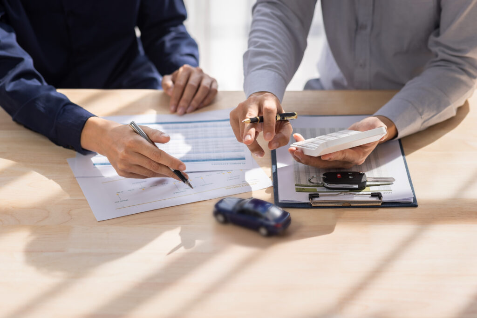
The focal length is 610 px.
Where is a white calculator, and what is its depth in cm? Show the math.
Position in the image: (338, 141)
Edges: (291, 145), (385, 131)
Apparent size = sqrt((385 - 291)^2 + (145 - 131)^2) = 95 px
Actual size ≈ 14.8 cm
Distance from the camera = focal length * actual size / apparent size = 610 * 14.8 / 95 = 95.0 cm
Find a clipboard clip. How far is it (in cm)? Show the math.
Position in the image: (345, 203)
Edges: (309, 199), (381, 199)
Apparent size = 381 - 309 = 72 px
Actual size ≈ 11.0 cm
Distance from the camera = focal length * actual size / apparent size = 610 * 11.0 / 72 = 93.2 cm
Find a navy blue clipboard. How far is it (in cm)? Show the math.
Position in the image: (314, 207)
Edges: (274, 187), (414, 193)
Apparent size = sqrt((414 - 274)^2 + (193 - 187)^2) = 140 px
Actual size ≈ 21.3 cm
Distance from the camera = focal length * actual size / apparent size = 610 * 21.3 / 140 = 92.8 cm
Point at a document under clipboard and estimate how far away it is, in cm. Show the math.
Position in the image: (337, 197)
Edges: (273, 175), (413, 188)
Apparent size = sqrt((413 - 273)^2 + (188 - 175)^2) = 141 px
Actual size ≈ 21.4 cm
Distance from the camera = focal length * actual size / apparent size = 610 * 21.4 / 141 = 92.6 cm
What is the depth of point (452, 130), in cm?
107.8
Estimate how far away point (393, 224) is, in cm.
88.9
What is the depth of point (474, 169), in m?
0.986
